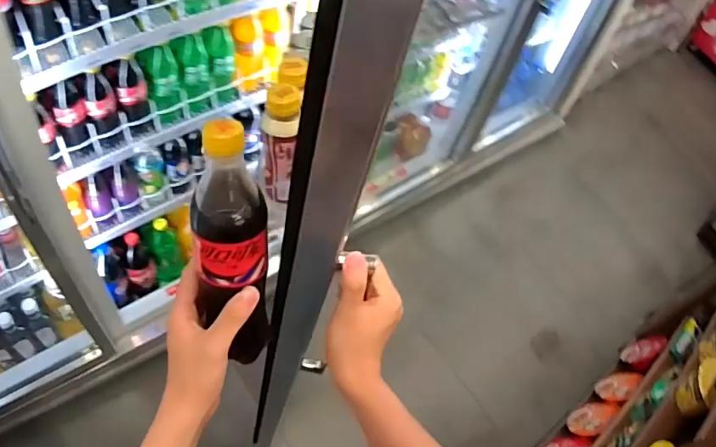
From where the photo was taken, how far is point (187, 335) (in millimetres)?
410

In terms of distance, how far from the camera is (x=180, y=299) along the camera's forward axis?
17.28 inches

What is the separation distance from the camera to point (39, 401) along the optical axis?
124.3cm

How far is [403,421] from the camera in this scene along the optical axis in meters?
0.45

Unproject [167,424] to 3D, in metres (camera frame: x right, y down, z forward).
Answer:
(-0.154, 0.169, 0.392)

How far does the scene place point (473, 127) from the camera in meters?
1.86

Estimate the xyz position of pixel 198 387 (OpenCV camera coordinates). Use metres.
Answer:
(-0.129, 0.137, 0.406)

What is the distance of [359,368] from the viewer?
453 mm

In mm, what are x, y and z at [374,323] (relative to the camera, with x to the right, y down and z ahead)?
(16, 88, 460)

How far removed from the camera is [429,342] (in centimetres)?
176.8

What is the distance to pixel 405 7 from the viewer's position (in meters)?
0.23

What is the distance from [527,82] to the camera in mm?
2283
